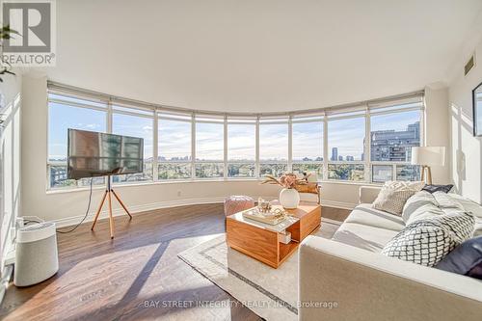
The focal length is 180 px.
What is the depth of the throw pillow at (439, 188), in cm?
228.3
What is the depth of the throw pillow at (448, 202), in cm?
170.1
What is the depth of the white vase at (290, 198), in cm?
254.1
